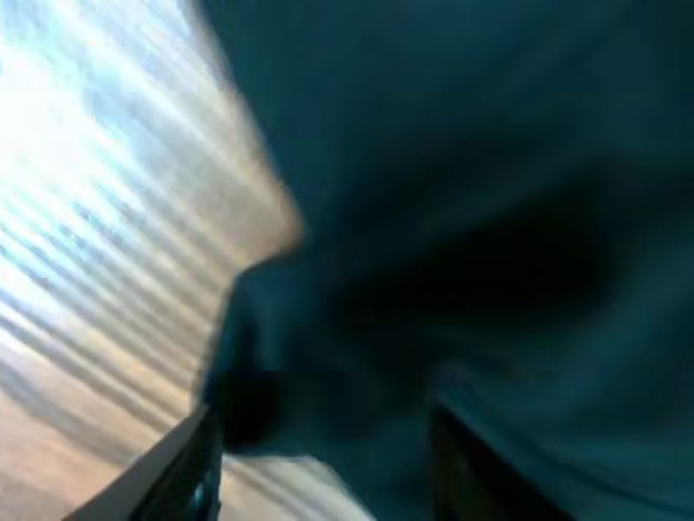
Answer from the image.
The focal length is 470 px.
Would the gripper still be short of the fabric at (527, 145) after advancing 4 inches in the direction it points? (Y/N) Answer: N
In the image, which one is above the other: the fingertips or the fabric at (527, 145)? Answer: the fabric at (527, 145)
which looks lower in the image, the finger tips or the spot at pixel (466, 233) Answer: the finger tips
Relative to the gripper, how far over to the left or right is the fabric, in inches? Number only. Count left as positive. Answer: -1.9
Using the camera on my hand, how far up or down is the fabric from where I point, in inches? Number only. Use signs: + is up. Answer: 1.9
